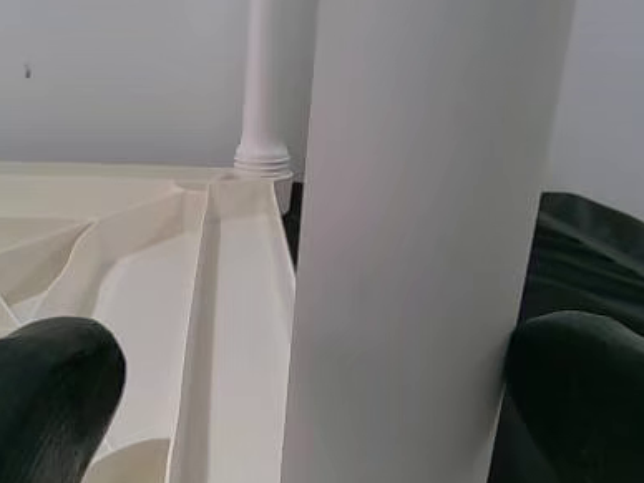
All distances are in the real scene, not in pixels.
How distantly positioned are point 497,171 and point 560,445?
0.118 feet

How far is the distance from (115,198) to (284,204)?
0.528 feet

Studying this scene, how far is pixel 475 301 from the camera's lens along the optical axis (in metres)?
0.094

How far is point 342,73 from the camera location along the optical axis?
3.55 inches

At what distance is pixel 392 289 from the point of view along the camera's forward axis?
9.1 cm

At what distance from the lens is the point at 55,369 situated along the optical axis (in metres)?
0.074

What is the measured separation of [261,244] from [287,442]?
1.284ft

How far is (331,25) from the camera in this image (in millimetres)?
92

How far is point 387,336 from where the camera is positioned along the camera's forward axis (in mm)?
93

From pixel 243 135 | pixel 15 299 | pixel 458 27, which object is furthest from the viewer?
pixel 243 135

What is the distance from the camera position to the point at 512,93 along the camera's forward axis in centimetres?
8.7

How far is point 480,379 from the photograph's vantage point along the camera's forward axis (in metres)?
0.098

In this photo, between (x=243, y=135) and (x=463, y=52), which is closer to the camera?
(x=463, y=52)

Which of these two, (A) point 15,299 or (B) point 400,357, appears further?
(A) point 15,299

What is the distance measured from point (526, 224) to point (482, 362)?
0.020 m

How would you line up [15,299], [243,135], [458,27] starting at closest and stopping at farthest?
1. [458,27]
2. [15,299]
3. [243,135]

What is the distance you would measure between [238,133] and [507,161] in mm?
573

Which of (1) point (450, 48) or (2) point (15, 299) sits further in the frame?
(2) point (15, 299)

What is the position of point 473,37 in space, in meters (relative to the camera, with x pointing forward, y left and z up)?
(0.084, -0.018, 0.025)

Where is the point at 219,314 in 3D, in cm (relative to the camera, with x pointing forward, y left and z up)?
(37.3, 5.8, -4.1)

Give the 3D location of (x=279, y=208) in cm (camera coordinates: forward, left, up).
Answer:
(59.2, 3.8, 2.9)

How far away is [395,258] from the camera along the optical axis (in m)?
0.090

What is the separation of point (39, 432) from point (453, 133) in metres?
0.060
